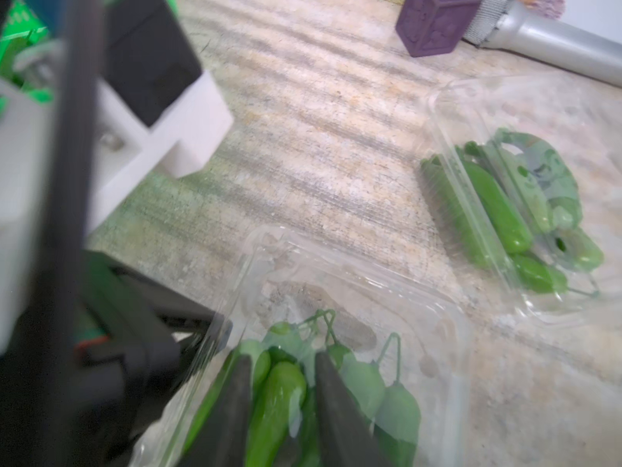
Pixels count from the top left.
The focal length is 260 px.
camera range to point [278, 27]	12.7 inches
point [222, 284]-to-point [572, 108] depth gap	5.3 inches
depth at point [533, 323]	9.0 inches
